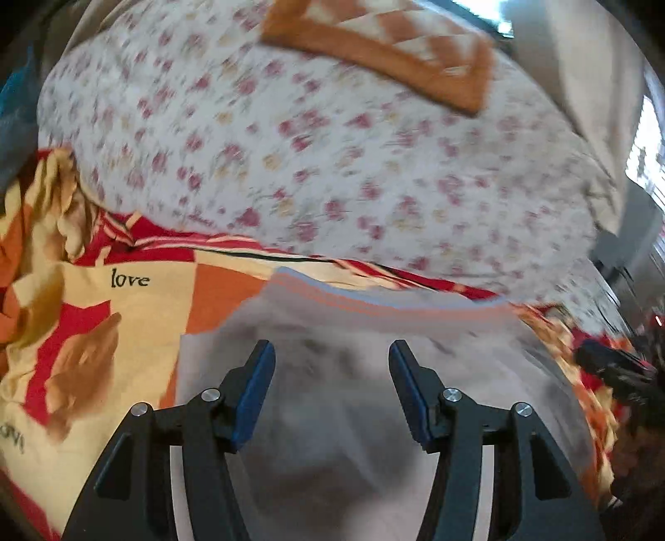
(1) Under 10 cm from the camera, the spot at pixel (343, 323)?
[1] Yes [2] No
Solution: [2] No
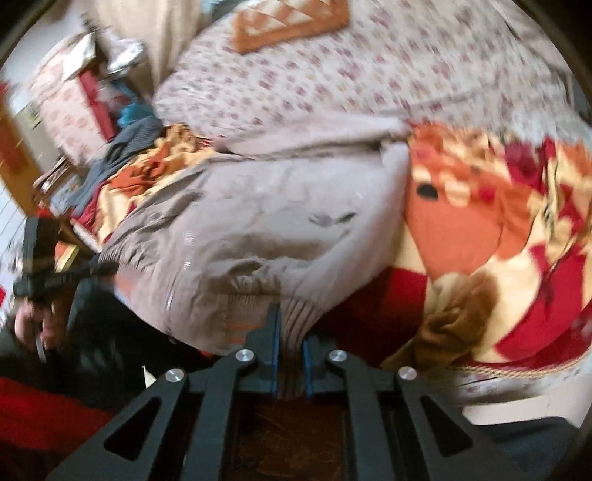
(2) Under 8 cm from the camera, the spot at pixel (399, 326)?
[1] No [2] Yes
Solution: [1] No
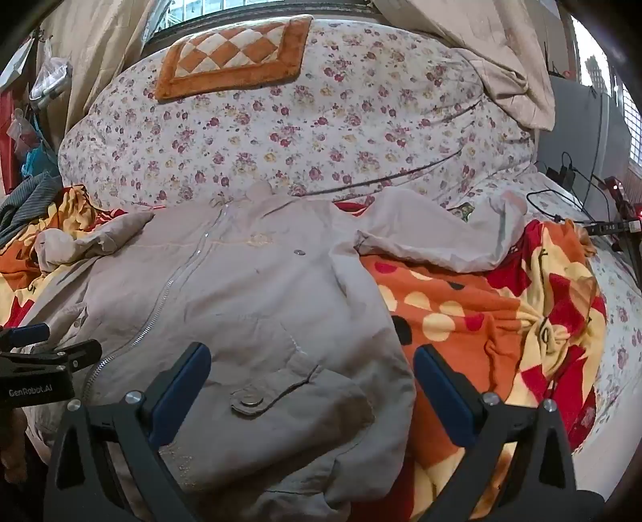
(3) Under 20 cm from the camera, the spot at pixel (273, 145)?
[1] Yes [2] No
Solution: [2] No
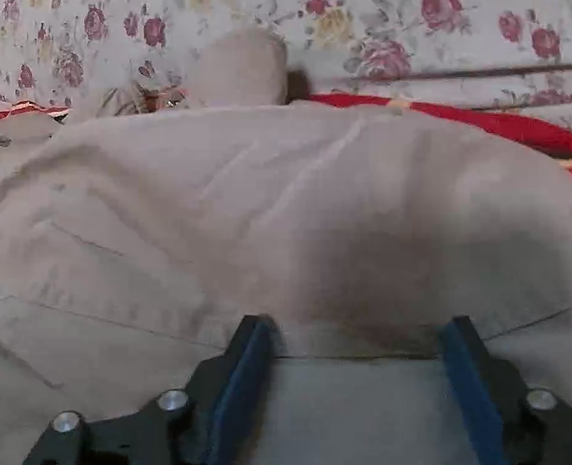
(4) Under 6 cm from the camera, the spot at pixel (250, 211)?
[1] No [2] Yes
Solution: [1] No
